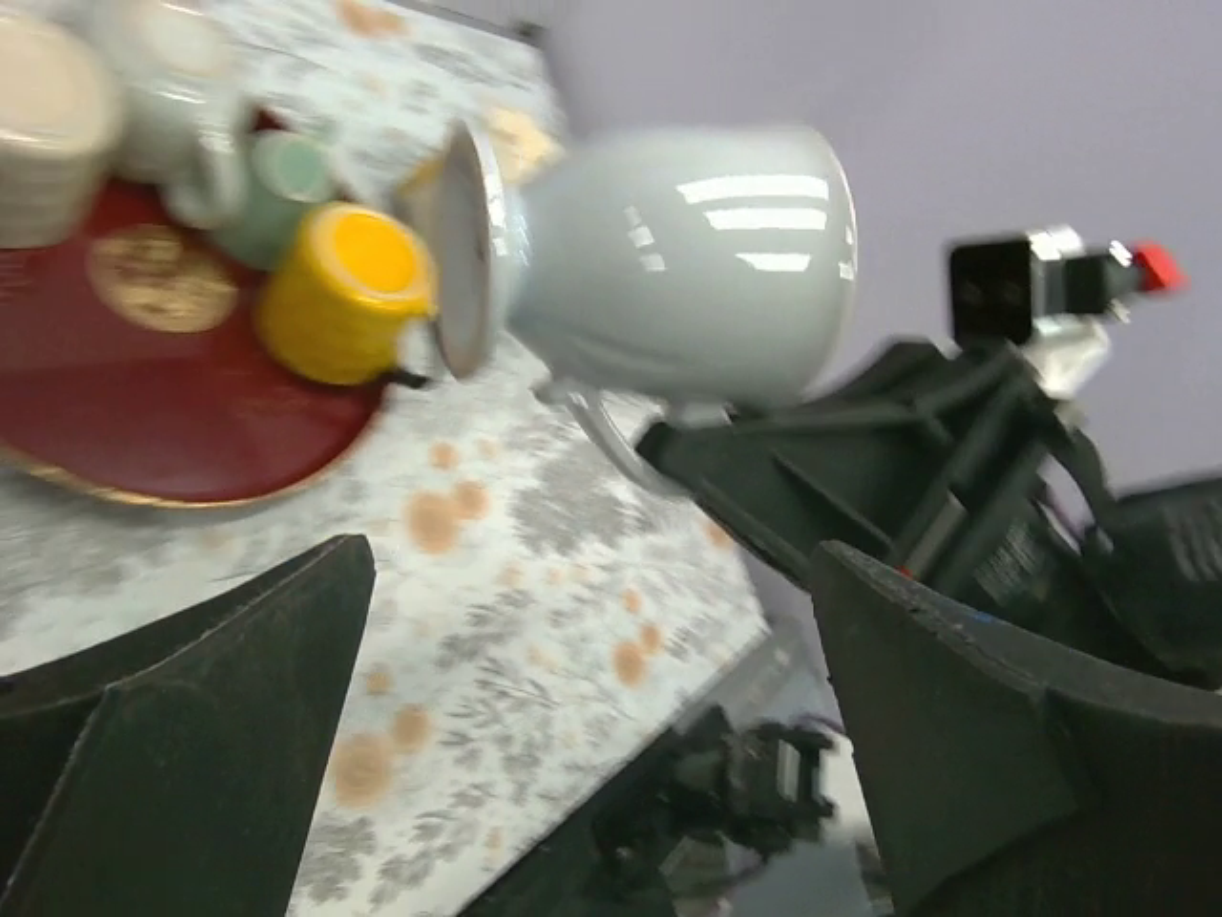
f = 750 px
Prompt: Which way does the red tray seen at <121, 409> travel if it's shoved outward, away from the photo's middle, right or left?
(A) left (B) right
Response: A

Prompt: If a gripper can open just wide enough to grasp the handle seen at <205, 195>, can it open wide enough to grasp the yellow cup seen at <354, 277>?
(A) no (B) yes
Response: A

